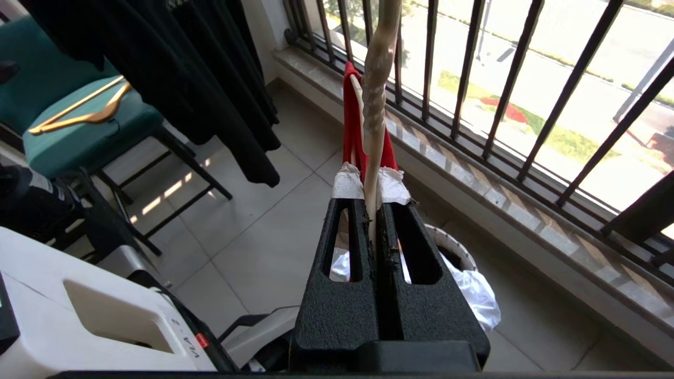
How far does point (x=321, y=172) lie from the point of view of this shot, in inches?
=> 64.0 inches
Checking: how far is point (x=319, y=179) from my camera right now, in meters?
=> 1.613 meters
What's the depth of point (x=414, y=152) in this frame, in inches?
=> 49.9 inches
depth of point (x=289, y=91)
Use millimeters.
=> 1915 millimeters
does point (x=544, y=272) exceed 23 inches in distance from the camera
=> yes
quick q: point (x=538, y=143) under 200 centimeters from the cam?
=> yes
